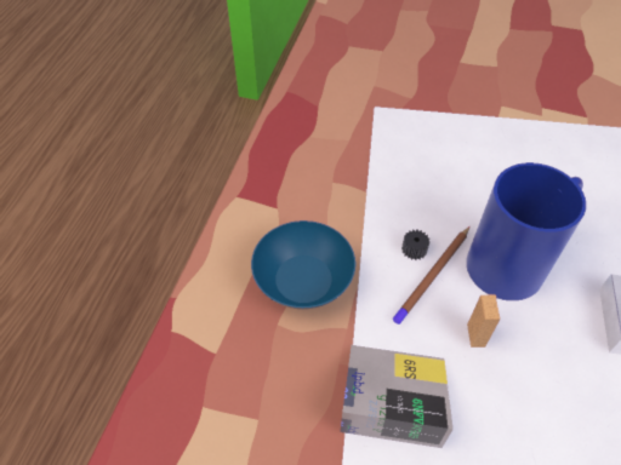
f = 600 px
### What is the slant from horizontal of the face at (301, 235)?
55 degrees

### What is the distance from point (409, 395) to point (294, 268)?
167 mm

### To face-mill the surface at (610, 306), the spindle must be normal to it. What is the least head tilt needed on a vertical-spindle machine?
89 degrees

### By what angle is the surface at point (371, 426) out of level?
90 degrees

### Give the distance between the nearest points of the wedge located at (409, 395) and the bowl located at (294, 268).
42 mm

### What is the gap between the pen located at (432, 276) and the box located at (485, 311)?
47 mm

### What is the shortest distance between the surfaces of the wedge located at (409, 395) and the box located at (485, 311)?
26 mm

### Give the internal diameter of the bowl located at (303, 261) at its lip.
92 mm

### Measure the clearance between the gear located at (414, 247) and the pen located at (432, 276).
13 mm

